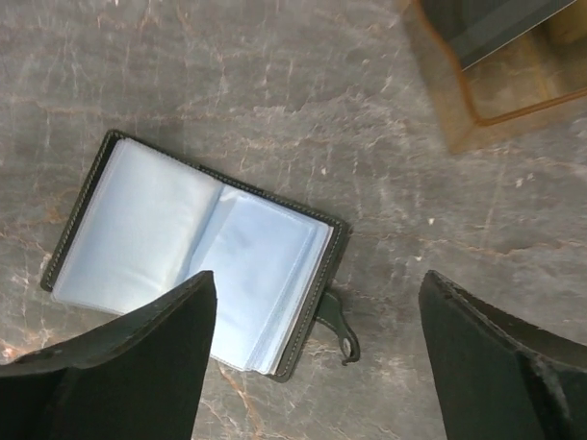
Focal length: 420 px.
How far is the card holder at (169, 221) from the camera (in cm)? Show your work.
Physical span ≈ 17.2 cm
Edge pixels: (73, 209), (344, 318)
Apparent span = √((344 - 73)² + (318 - 209)²) = 292 px
Depth = focal length · physical span / apparent span = 420 · 17.2 / 292 = 24.7 cm
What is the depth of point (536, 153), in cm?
25.1
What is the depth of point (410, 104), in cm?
26.0
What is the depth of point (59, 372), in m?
0.061
